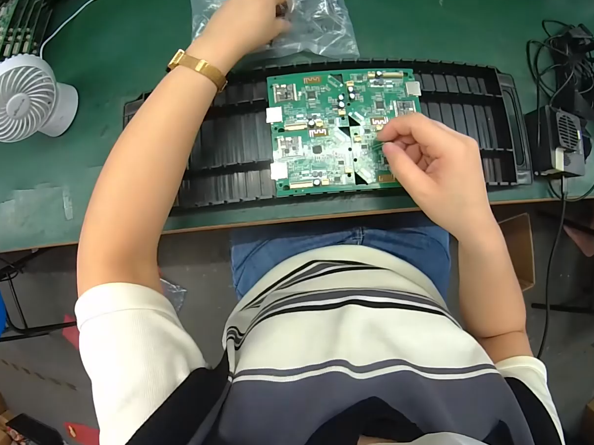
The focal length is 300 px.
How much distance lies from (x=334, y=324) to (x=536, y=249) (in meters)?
1.139

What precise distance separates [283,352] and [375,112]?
0.229 m

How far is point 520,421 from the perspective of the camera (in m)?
0.151

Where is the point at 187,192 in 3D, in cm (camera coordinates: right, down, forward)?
(-11.8, -3.3, 31.4)

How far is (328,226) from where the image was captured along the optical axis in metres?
0.438

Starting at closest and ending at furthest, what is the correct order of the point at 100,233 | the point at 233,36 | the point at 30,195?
the point at 100,233, the point at 233,36, the point at 30,195

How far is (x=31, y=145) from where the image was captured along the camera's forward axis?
0.320 meters

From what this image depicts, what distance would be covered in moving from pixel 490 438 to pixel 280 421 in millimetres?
169

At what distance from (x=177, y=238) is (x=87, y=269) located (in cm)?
90.7

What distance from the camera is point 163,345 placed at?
185 millimetres

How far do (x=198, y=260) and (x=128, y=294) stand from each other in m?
0.908

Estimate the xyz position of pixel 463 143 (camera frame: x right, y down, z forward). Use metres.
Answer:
(0.120, -0.057, 0.190)

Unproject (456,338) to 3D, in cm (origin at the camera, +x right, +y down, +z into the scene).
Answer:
(15.6, 11.1, 24.8)

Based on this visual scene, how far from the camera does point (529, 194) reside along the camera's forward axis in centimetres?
29.3

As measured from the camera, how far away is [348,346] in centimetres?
24.1

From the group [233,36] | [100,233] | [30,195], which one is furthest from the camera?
[30,195]

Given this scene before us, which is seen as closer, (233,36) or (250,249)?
(233,36)

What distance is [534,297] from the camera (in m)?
0.967

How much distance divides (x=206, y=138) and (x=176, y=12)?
9.05 inches

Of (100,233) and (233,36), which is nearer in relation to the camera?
(100,233)

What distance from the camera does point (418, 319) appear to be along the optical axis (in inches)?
10.47

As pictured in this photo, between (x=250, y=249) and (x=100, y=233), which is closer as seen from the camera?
(x=100, y=233)

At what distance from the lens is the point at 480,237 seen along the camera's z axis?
0.208 metres
